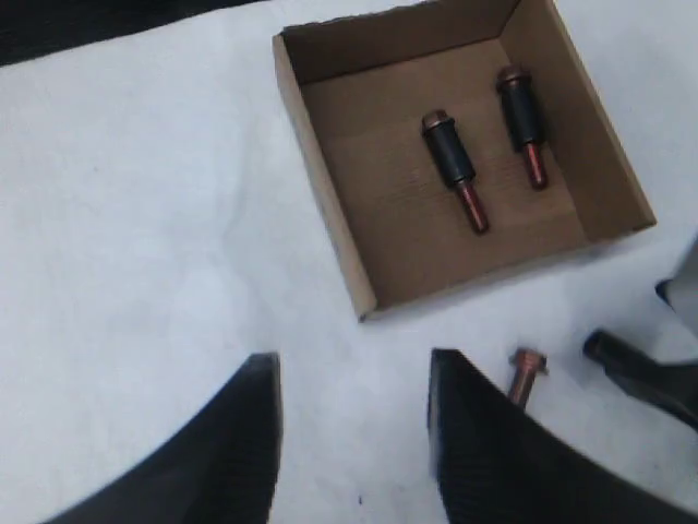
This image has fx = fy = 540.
Input: Can you tell how far the point at [185, 195] is from the camera?
Output: Looks like 30.1 cm.
Input: Of the point at [65, 418] and the point at [327, 71], is the latter farther from the camera?
Output: yes
Input: How far away from the viewer does the point at [477, 317] sit?
Output: I'd say 29.9 cm.
Input: In this picture, how far from the camera is the point at [320, 379]?
Output: Roughly 28.4 cm.
Input: How far off is the point at [316, 361] from whoever took this picture?
Output: I'd estimate 28.6 cm.
Input: Please tell me the depth of the point at [386, 19] as seen from the camera.
Output: Around 28.9 cm.
